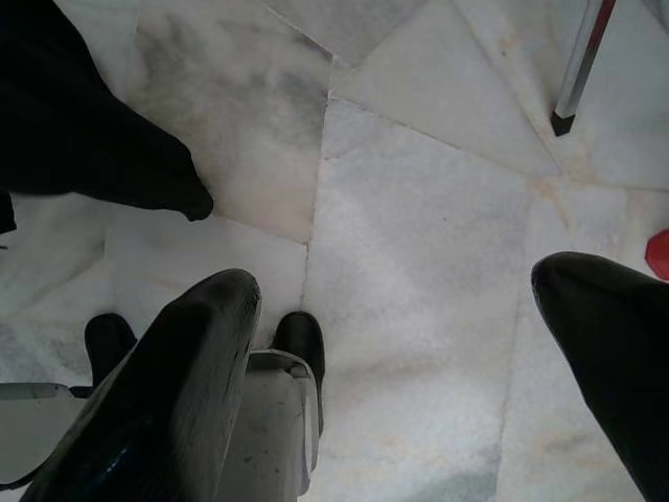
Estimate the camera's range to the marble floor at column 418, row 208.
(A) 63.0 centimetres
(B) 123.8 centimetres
(A)
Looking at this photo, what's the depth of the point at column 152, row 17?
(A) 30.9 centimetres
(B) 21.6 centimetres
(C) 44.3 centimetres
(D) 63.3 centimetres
(D)
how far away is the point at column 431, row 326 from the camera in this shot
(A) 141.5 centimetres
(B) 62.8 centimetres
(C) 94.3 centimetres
(B)
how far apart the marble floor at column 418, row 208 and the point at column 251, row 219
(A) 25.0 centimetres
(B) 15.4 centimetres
(A)
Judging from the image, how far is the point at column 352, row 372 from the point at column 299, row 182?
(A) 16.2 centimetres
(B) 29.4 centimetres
(B)
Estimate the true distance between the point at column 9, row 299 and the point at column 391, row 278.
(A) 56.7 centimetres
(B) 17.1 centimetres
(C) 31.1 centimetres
(A)
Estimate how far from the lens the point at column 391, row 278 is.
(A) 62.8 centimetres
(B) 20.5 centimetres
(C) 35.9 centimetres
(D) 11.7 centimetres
(A)
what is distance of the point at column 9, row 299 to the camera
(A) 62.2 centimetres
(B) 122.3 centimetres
(A)
